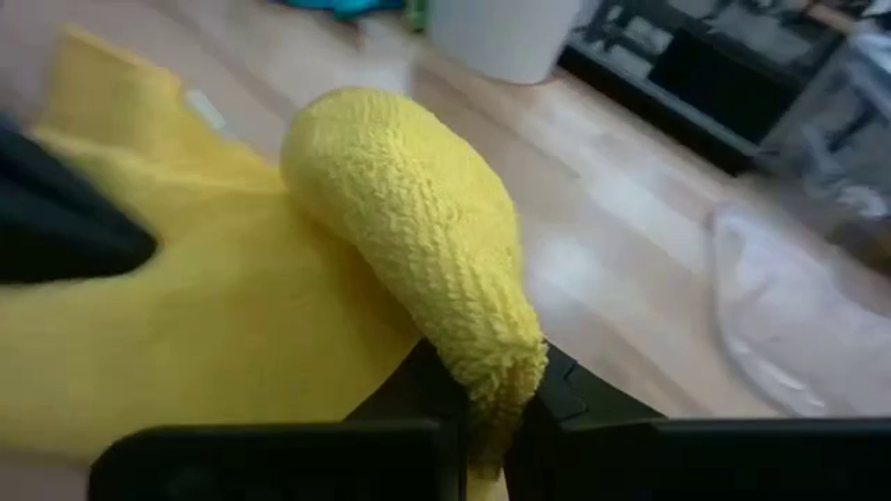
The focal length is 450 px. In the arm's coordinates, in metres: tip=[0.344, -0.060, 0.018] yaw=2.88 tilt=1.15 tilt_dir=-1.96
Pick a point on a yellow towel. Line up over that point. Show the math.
Yellow towel: pixel (490, 365)
Spot straight below the gripper: (487, 325)
Error right in the picture ~ -0.010 m
Error up in the picture ~ -0.025 m
Picture right, in the arm's axes = (cos(yaw), sin(yaw)) = (cos(2.88), sin(2.88)) = (-0.966, 0.259)
Picture up, in the arm's axes = (-sin(yaw), cos(yaw)) = (-0.259, -0.966)
Move = error right * picture right + error up * picture up = -0.010 * (-0.966, 0.259) + (-0.025) * (-0.259, -0.966) = (0.016, 0.022) m
New position = tip + move = (0.344, -0.060) + (0.016, 0.022) = (0.360, -0.038) m
Length of the move = sqrt(0.016**2 + 0.022**2) = 0.027 m
Lined up already (within 0.02 m)? 0.027 >= 0.02, so no
